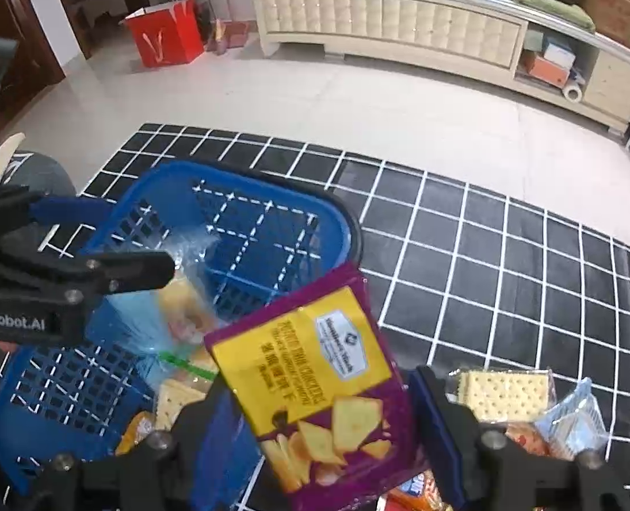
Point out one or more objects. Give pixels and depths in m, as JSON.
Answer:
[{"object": "purple cracker bag", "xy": [319, 391], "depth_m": 0.098}]

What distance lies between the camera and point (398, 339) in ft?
0.951

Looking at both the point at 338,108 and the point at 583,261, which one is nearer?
the point at 583,261

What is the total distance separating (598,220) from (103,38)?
388.7 centimetres

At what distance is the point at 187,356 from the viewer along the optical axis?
24.2cm

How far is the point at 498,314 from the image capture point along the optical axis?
29.2 cm

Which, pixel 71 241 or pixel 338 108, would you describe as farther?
pixel 338 108

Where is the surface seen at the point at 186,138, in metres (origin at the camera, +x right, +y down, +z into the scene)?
(-0.189, -0.175, 0.478)

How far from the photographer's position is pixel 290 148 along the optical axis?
43.7 cm

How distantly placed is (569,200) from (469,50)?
0.724m

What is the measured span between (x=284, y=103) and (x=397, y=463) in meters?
1.359

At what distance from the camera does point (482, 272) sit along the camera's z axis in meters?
0.318

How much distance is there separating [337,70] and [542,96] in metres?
0.892

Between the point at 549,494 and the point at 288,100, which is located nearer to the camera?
the point at 549,494

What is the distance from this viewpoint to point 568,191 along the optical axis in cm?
94.1

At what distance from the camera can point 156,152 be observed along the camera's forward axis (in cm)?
47.0

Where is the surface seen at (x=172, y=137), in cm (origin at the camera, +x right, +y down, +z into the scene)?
(-21.5, -18.1, 48.3)

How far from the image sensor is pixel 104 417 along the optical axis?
265 mm
